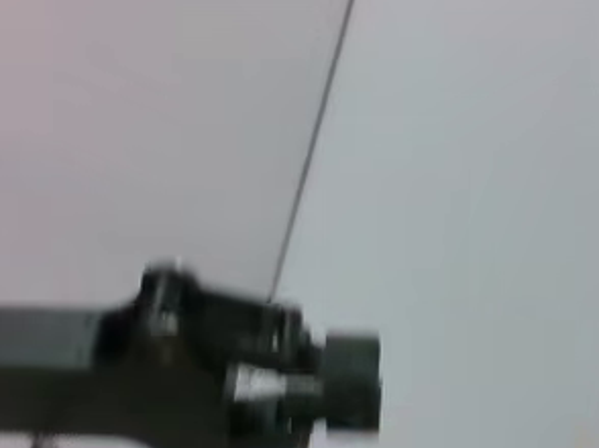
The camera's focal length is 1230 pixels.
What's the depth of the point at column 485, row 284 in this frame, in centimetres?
68.8 centimetres
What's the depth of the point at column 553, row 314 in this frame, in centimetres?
63.6 centimetres
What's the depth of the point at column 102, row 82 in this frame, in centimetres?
82.2 centimetres
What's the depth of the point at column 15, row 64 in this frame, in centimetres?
79.9 centimetres
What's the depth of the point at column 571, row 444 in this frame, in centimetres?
60.0 centimetres
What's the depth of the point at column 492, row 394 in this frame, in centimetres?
65.8 centimetres
